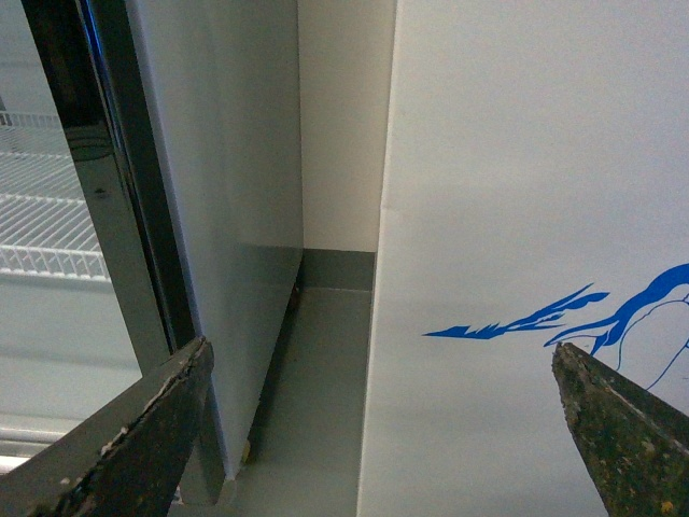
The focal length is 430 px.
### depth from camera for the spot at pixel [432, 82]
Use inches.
8.1 in

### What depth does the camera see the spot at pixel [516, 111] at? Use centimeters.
21.1 cm

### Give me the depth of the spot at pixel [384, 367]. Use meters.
0.319 m

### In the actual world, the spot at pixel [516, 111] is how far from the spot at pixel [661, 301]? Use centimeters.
16.4 cm

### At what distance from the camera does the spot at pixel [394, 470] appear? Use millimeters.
389 mm

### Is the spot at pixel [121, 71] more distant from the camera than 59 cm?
no

